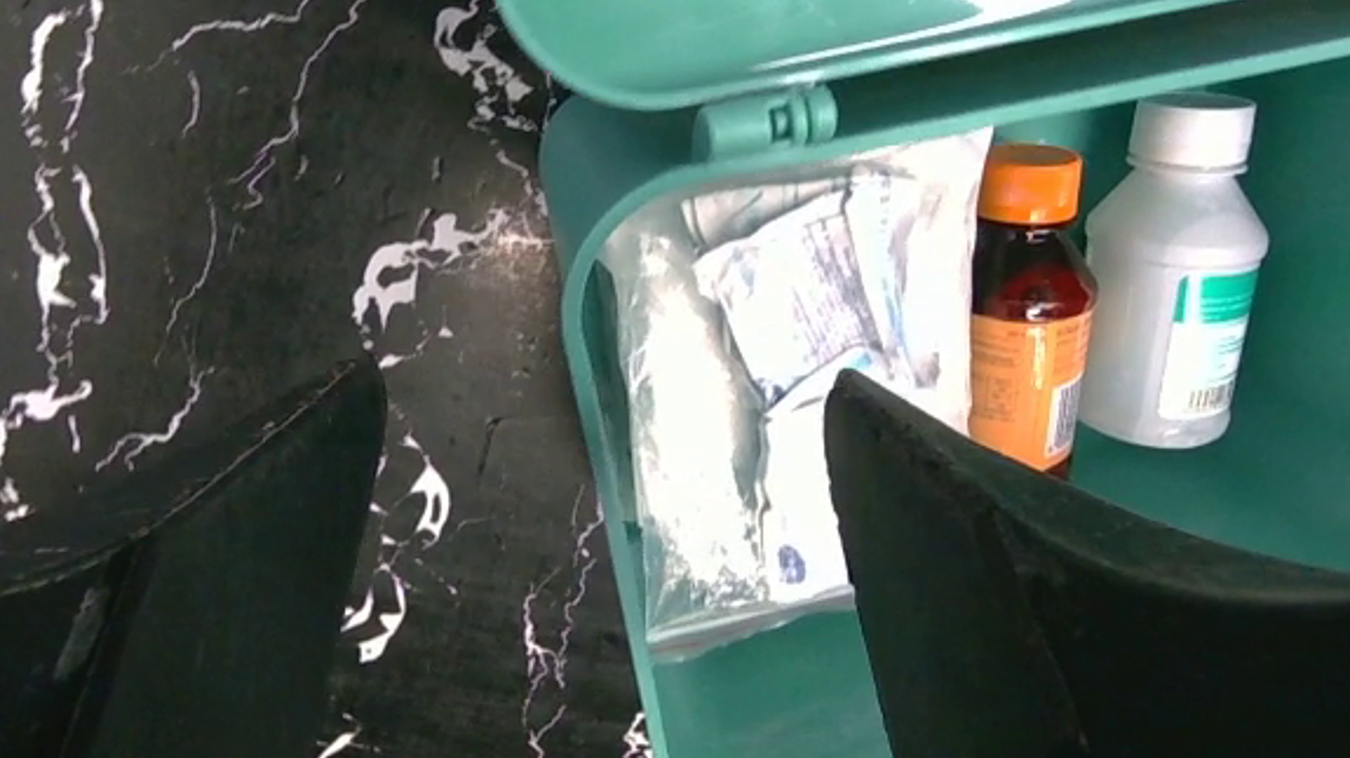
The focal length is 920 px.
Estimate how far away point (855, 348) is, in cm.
20.9
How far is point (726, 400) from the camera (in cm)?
21.8
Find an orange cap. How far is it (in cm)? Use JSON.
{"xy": [1031, 181], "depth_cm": 24.3}
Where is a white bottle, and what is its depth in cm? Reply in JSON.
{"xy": [1177, 240], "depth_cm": 25.1}
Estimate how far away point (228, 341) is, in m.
0.265
